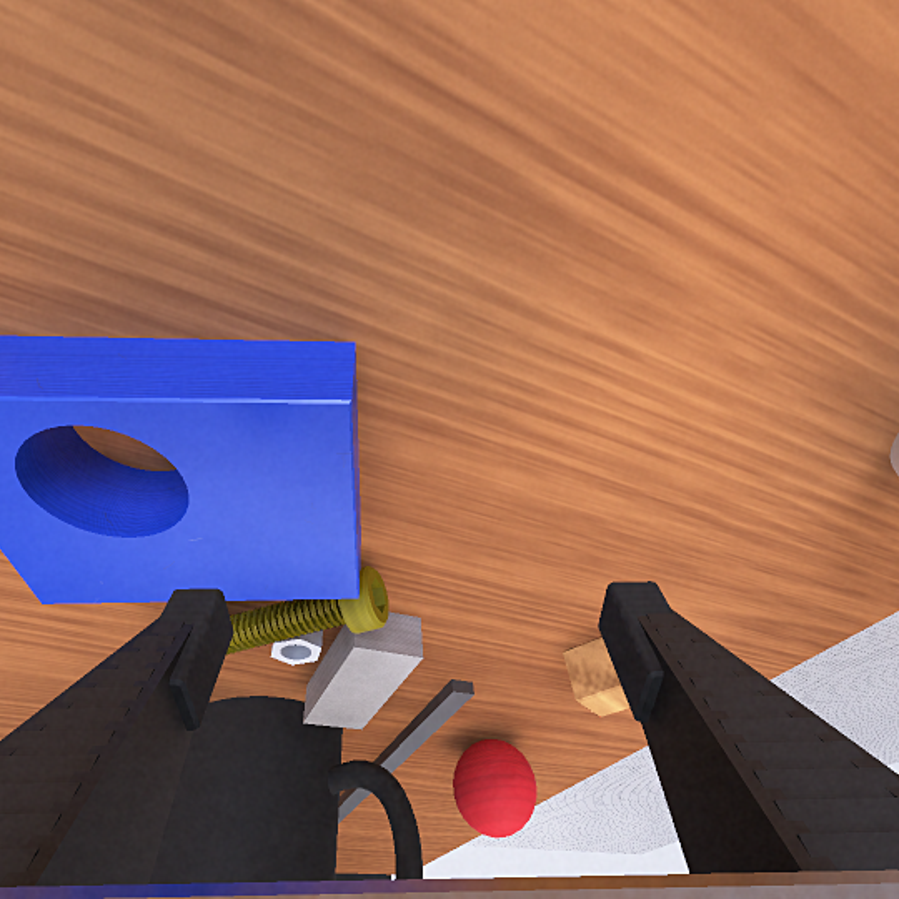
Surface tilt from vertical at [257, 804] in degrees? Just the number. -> 0
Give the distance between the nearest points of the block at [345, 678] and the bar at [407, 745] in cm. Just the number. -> 3
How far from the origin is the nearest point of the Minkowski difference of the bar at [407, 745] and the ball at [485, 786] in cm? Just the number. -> 2
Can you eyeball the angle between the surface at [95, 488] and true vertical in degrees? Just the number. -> 0
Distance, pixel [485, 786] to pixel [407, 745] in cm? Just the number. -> 4
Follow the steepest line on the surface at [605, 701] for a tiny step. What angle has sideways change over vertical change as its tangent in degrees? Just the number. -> 88
